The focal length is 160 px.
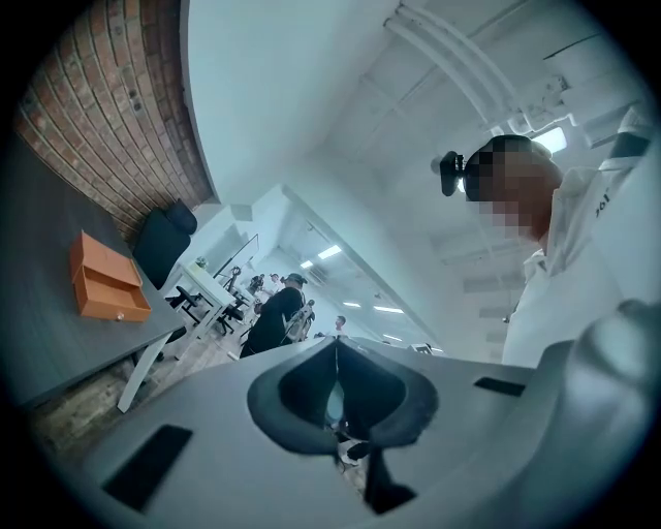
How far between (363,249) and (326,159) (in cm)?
132.7

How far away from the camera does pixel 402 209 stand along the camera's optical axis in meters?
2.321

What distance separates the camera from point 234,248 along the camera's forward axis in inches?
88.56

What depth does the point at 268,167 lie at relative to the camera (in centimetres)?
141.2

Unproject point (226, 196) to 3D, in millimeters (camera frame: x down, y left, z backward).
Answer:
(-587, 959, -1212)

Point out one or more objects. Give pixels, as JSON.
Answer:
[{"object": "orange box", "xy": [103, 278]}]

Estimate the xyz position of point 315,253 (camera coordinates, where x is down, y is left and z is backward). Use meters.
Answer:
(-0.221, 0.486, -4.702)

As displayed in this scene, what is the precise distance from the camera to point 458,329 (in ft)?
9.044

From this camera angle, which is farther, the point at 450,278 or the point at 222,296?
the point at 450,278

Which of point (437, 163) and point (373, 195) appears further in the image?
point (373, 195)

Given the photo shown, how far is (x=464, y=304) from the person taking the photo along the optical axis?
113.80 inches

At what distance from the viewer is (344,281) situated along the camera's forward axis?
497.4 cm

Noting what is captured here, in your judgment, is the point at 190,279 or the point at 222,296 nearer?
the point at 190,279

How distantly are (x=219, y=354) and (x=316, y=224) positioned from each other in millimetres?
2233

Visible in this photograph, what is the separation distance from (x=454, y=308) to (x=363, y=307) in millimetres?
2831

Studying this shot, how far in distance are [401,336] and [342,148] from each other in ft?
17.583

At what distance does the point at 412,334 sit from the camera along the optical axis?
4.339 metres

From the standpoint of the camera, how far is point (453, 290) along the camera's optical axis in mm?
2741
